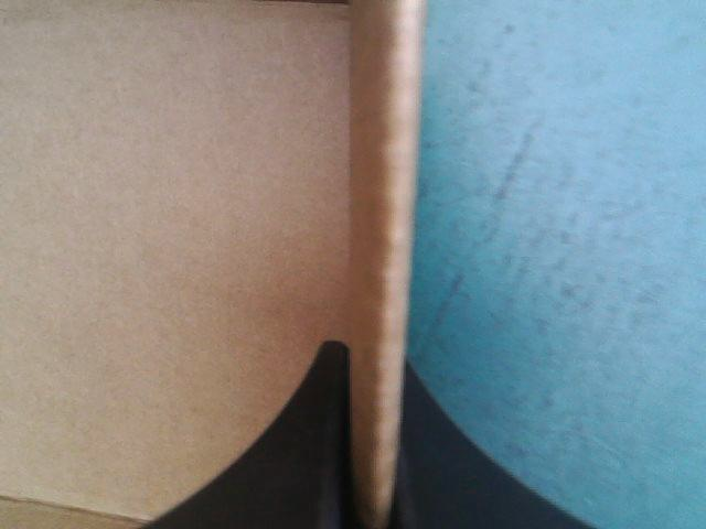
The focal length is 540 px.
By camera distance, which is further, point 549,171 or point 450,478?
point 549,171

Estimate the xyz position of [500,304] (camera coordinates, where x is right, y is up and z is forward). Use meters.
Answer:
(0.053, -0.023, 0.194)

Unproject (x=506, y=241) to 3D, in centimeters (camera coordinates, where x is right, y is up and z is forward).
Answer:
(5.5, -0.1, 19.3)

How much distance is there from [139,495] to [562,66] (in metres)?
0.211

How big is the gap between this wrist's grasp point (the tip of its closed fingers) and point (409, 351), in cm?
8.0

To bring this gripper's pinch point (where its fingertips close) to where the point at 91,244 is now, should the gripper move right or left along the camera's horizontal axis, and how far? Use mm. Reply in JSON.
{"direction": "left", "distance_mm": 87}

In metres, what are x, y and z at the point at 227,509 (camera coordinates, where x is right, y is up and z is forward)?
(-0.014, -0.031, 0.062)

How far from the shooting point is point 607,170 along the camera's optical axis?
0.187 meters

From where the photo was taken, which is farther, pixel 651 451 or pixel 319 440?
pixel 651 451

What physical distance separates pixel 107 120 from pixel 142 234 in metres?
0.037

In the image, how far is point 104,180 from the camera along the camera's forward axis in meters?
0.176

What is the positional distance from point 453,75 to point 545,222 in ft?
0.200

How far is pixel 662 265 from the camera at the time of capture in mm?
185

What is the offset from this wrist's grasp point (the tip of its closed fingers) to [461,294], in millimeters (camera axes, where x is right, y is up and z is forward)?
(38, 12, 74)

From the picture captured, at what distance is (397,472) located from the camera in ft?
0.237

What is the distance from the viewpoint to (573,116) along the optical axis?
0.188m

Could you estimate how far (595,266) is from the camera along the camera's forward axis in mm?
188

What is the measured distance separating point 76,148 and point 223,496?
0.145 meters

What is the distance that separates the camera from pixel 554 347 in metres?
0.191

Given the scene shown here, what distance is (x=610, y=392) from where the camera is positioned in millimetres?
189

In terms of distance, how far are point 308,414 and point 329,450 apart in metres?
0.011

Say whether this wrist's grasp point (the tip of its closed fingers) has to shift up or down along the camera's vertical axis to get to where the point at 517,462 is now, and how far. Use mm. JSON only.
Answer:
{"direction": "down", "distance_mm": 47}

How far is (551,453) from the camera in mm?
192

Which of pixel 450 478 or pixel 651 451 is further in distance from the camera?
pixel 651 451
